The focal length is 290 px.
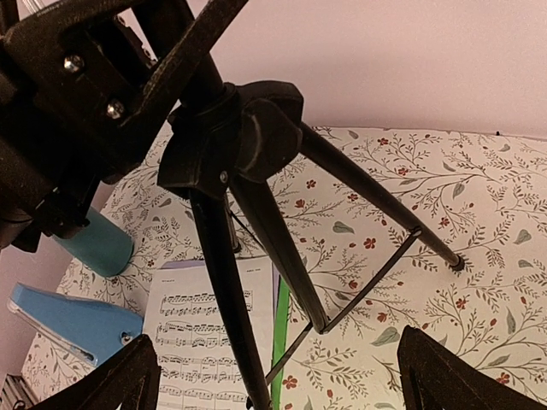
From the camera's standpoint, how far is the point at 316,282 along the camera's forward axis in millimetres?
358

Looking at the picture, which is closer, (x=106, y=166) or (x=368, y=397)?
(x=106, y=166)

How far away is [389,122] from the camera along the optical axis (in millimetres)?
486

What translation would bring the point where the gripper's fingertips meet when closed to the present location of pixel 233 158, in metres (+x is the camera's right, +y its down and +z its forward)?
(-0.017, -0.069, 0.015)

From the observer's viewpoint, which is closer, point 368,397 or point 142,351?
point 142,351

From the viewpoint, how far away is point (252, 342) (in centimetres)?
13.7

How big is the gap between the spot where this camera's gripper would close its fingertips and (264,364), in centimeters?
25.7

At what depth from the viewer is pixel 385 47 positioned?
37.5 centimetres

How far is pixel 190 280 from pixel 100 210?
0.432m

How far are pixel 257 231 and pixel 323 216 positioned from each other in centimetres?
26.7

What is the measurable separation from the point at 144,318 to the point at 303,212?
29.7 cm

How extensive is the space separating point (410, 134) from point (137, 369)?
0.499 m

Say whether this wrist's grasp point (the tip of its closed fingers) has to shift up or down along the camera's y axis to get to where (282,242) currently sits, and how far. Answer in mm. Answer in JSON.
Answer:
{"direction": "up", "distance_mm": 29}

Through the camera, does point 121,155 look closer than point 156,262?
Yes

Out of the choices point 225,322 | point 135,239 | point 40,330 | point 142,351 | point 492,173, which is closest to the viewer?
point 142,351

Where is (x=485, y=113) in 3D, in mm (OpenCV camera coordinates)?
(359, -153, 389)

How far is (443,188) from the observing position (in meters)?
0.372

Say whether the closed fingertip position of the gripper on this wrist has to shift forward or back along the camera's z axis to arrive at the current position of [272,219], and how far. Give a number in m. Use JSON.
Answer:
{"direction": "forward", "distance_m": 0.064}

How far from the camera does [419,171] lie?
404 mm

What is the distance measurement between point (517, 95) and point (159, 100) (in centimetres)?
51.4

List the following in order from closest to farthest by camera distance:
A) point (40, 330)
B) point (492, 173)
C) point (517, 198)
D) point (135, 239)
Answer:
point (40, 330)
point (517, 198)
point (492, 173)
point (135, 239)

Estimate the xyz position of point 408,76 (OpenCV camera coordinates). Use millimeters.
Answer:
(212, -202, 400)

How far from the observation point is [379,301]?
0.315 metres

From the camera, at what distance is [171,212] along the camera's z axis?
0.531 meters

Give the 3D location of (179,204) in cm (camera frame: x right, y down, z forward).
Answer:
(-18.3, 0.2, 53.6)

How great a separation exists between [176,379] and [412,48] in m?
0.576

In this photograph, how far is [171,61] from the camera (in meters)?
0.079
